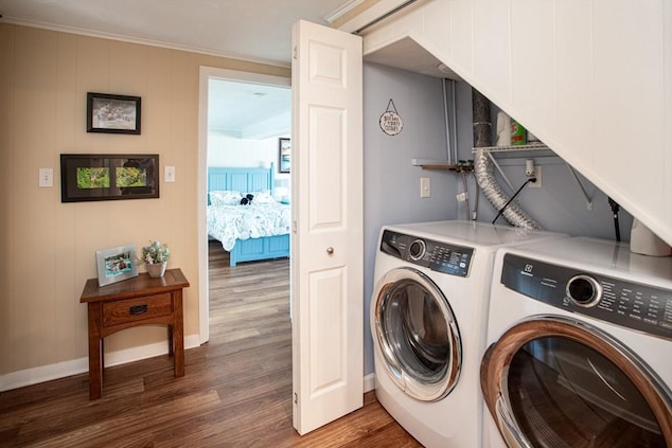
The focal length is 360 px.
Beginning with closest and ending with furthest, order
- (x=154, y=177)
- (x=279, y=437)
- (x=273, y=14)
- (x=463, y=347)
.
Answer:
(x=463, y=347)
(x=279, y=437)
(x=273, y=14)
(x=154, y=177)

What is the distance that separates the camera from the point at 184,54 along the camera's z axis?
2.64 m

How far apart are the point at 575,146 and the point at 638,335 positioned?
57 centimetres

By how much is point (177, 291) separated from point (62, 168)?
42.1 inches

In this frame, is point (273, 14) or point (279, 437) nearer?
point (279, 437)

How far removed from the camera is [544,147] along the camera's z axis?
181 cm

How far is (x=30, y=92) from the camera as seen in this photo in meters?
2.23

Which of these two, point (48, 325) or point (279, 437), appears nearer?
point (279, 437)

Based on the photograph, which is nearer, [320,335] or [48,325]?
[320,335]

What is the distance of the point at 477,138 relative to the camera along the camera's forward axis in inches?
84.1

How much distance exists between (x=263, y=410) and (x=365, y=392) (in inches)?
23.6

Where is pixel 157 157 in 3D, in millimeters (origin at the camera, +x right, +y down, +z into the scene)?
(-1278, -478, 2598)

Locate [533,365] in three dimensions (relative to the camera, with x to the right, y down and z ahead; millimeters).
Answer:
(664, 477, 1218)

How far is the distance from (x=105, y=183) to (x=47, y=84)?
68 centimetres

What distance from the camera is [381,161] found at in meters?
2.14

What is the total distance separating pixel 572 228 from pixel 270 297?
2986mm

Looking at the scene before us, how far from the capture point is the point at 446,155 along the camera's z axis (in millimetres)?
2447

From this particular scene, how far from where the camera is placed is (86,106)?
7.78 ft

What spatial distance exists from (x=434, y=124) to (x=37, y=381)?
119 inches

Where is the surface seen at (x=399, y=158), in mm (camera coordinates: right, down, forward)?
(387, -403, 2222)

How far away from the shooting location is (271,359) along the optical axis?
8.53 feet

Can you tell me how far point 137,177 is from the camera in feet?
8.36

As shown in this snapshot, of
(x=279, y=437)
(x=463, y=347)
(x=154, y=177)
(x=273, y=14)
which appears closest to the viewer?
(x=463, y=347)
